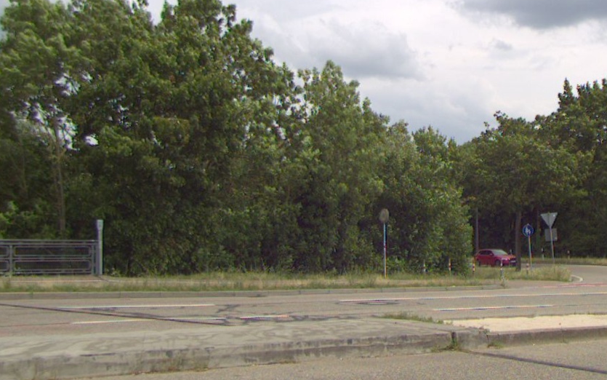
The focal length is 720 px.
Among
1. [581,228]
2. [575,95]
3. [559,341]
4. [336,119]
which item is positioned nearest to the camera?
[559,341]

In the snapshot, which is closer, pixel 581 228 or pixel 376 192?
pixel 376 192

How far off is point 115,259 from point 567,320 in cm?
1776

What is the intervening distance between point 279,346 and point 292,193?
20573mm

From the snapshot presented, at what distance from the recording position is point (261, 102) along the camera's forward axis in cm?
2506

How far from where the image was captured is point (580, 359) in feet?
24.5

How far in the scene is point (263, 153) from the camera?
24585 millimetres

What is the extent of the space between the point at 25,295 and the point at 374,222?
1672 centimetres

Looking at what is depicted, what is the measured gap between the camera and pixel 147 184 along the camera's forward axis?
24515 mm

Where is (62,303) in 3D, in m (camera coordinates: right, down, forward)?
(-4.80, 2.20, 15.04)

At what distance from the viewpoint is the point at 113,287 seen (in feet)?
61.8

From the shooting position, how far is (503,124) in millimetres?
45833

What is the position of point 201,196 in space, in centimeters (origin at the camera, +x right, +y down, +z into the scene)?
(-344, 23, 2518)

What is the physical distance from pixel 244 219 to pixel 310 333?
18.6m

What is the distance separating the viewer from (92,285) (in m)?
18.8

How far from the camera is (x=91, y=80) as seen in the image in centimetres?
2505

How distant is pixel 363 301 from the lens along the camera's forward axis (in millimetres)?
15144

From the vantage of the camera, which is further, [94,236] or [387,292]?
[94,236]

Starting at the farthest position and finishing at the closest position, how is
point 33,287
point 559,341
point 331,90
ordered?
1. point 331,90
2. point 33,287
3. point 559,341

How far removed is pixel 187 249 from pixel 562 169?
24.9 meters

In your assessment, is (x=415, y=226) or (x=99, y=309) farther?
(x=415, y=226)

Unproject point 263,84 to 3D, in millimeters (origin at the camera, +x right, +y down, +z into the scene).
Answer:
(-1399, -3691, 26676)

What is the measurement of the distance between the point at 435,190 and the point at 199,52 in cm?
1518
